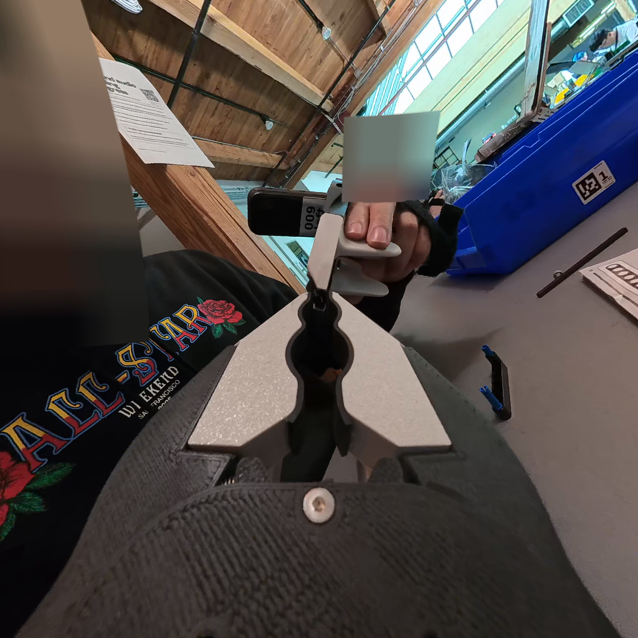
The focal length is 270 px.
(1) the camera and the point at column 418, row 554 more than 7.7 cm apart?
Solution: Nope.
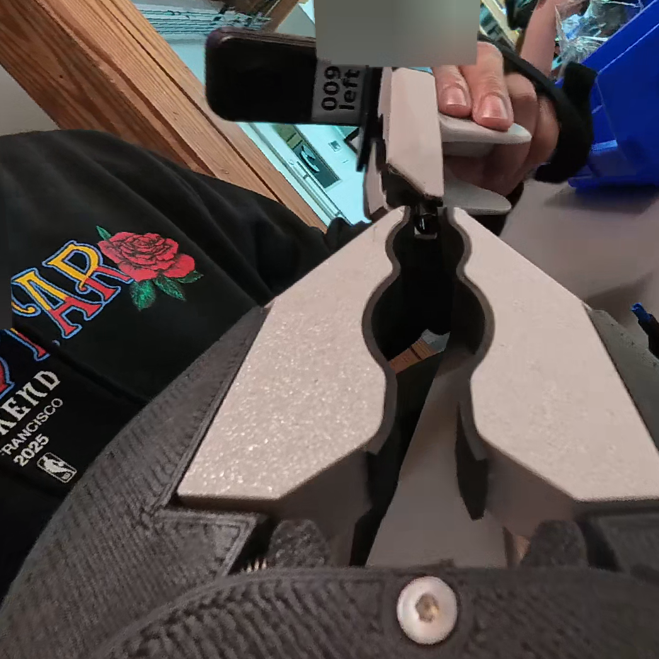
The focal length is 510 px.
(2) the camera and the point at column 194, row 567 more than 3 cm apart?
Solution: Yep.
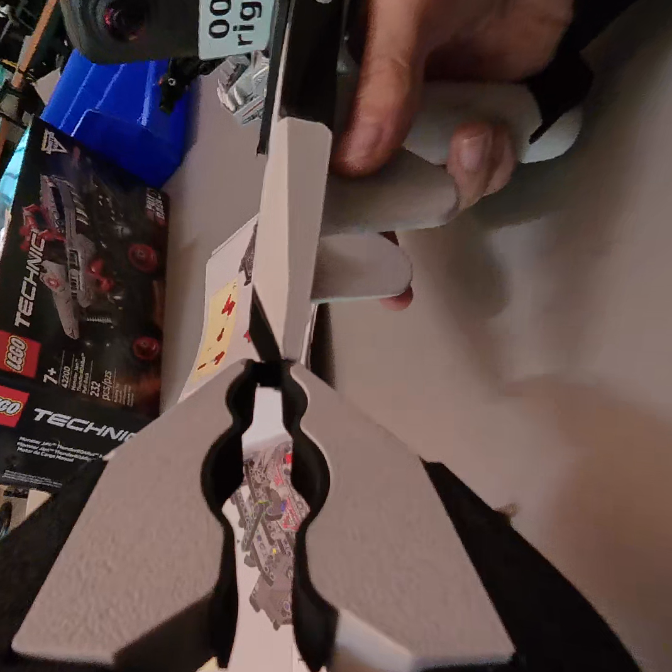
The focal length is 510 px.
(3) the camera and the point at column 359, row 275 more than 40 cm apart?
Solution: Nope.
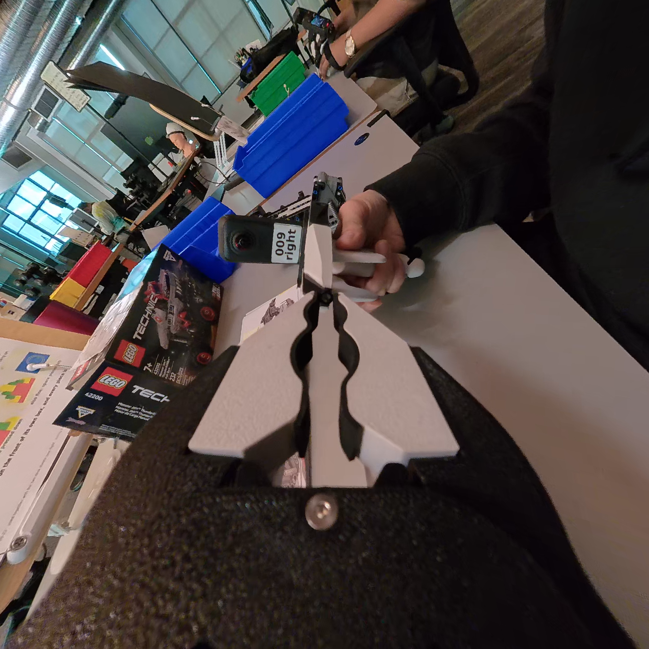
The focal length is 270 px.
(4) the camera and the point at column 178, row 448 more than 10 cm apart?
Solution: Nope.
